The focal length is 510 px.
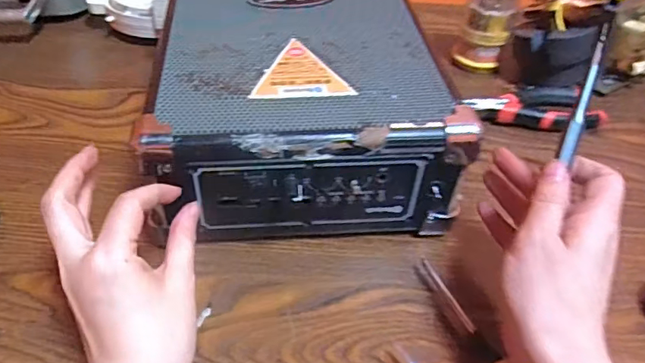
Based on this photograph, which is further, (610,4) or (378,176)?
(610,4)

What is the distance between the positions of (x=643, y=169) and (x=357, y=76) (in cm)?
27.5

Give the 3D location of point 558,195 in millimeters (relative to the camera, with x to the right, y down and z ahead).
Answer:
(126, 8, 288)

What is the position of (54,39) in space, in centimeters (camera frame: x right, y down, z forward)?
(-29.7, -15.8, 54.6)

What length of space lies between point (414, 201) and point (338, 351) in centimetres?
11.0

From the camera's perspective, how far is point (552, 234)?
274 mm

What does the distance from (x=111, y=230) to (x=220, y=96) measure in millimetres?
122

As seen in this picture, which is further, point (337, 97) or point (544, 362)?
point (337, 97)

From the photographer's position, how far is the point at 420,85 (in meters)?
0.35

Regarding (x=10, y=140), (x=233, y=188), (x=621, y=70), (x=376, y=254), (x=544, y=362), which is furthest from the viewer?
(x=621, y=70)

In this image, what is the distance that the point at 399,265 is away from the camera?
36.7cm

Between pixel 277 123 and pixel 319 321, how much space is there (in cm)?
12.9

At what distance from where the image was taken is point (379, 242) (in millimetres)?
382

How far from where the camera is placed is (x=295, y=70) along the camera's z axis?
35.9 centimetres

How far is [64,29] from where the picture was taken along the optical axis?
557mm

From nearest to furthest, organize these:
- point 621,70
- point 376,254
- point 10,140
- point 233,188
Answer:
point 233,188
point 376,254
point 10,140
point 621,70

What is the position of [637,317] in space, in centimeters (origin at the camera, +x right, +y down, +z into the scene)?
(20.3, 8.8, 35.3)

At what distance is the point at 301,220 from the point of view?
0.35m

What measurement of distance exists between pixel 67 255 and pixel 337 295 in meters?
0.17

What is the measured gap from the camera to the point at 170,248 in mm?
277

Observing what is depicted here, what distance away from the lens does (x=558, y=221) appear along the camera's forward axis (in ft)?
0.92

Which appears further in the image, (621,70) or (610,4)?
(621,70)

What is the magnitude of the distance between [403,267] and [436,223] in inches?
1.60
